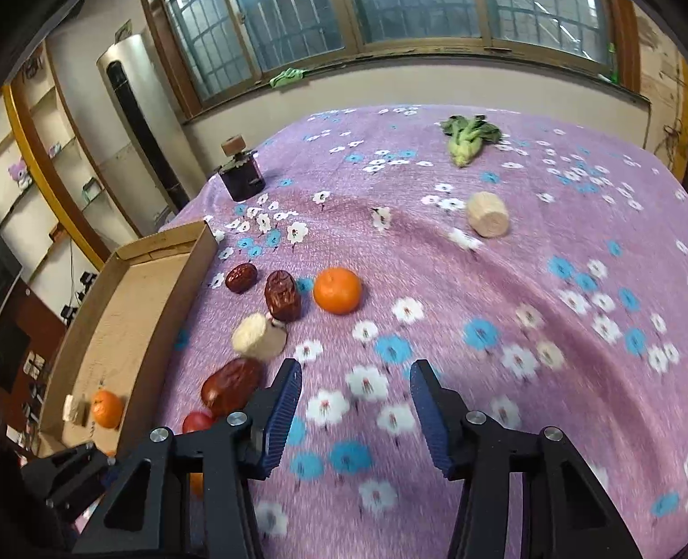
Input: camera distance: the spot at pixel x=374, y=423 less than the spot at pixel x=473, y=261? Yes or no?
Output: yes
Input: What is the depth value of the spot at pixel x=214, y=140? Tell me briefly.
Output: I'd say 64.0 in.
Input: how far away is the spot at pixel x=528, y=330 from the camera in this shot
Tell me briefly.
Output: Its depth is about 5.7 in.
